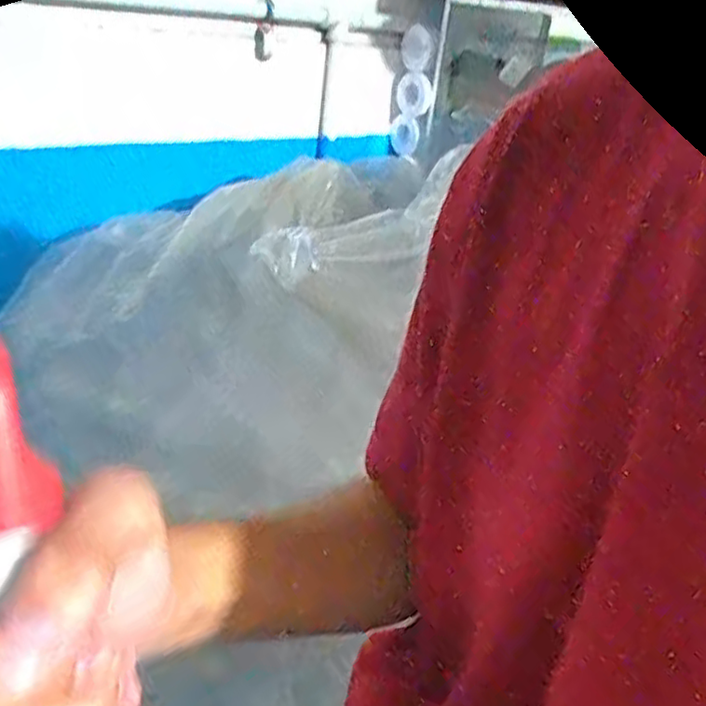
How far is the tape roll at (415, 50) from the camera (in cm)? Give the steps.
Edges: (417, 23), (417, 72)
Physical span: about 7.1 cm
Span in pixels = 72 - 23 = 49 px
Focal length: about 680 px
Distance from the camera = focal length * physical span / span in pixels = 680 * 7.1 / 49 = 98.5 cm
